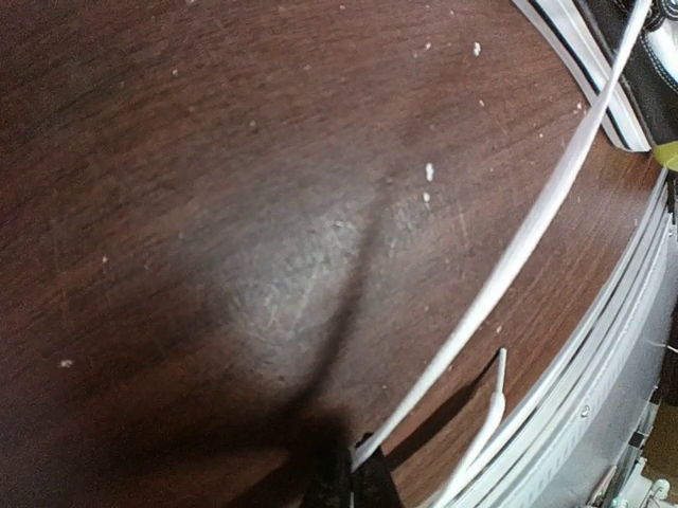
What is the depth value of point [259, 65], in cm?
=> From the viewpoint of this photo, point [259, 65] is 6.6cm away.
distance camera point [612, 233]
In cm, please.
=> The distance from the camera to point [612, 233] is 18.9cm.
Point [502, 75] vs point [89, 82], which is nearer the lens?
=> Between point [502, 75] and point [89, 82], the one more in the foreground is point [89, 82].
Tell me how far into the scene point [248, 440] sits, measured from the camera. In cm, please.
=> In camera coordinates, point [248, 440] has a depth of 8.0cm.
